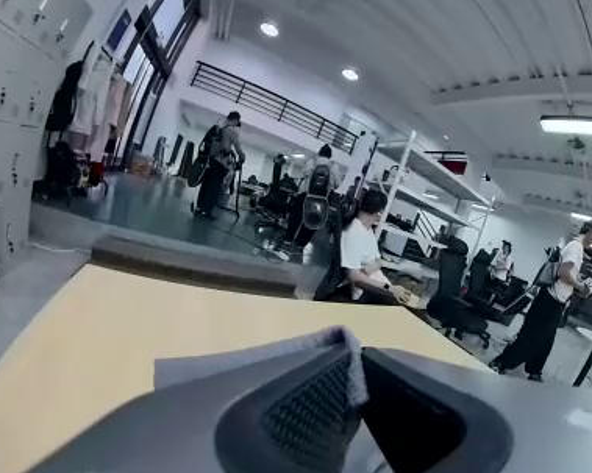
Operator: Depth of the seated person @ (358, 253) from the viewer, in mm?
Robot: About 1582 millimeters from the camera.
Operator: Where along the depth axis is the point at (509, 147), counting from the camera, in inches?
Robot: It's 101.5 inches away.
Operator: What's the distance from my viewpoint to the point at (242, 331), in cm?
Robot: Estimated at 47.0 centimeters.
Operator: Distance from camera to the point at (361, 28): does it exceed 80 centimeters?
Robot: yes
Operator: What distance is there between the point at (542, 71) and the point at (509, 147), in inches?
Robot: Estimated: 74.1 inches.
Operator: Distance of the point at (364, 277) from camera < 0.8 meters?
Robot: no
